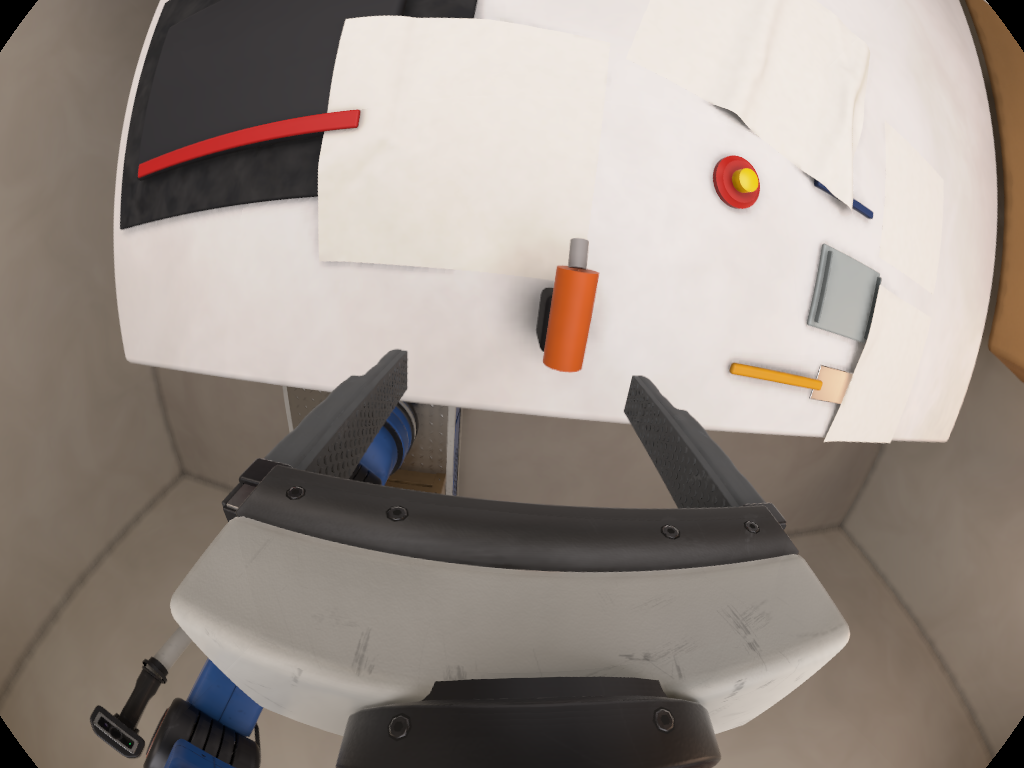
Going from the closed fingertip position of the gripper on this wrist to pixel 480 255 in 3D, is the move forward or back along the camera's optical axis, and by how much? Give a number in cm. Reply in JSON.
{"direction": "forward", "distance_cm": 16.9}

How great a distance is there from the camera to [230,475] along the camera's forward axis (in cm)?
142.1

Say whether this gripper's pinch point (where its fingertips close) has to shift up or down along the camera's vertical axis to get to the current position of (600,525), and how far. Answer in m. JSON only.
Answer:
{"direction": "down", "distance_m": 0.031}

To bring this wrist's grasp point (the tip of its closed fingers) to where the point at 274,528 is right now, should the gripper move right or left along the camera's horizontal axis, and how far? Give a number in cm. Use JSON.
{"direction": "left", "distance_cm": 5.0}

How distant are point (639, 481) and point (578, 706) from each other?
1.492 meters

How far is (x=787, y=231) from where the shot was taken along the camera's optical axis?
0.352 metres

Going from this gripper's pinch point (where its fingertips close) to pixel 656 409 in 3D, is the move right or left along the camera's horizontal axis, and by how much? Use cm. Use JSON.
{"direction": "right", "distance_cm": 6.5}

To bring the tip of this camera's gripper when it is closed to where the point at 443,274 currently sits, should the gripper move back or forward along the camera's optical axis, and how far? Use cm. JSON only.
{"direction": "forward", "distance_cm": 17.7}

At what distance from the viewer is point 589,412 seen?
447 mm

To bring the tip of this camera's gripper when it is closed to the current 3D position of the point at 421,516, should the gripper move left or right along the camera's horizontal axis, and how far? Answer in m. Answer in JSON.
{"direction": "left", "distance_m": 0.023}

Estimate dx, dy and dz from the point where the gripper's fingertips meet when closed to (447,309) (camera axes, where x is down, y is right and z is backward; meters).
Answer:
(-0.082, -0.076, -0.192)

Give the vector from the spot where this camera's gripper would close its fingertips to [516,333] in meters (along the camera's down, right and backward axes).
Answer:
(-0.055, 0.001, -0.202)

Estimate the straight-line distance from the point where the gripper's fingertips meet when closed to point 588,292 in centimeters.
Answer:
11.7

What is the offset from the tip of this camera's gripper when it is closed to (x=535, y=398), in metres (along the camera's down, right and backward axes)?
(0.019, 0.024, -0.232)

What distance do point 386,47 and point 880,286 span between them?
0.736 m

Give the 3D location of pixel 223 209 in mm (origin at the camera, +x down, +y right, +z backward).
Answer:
(-231, -381, -342)

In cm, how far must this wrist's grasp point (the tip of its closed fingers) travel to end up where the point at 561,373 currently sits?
22.6

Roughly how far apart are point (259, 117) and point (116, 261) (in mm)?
420

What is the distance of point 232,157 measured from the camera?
12.14 inches

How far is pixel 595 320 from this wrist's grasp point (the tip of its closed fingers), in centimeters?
22.6
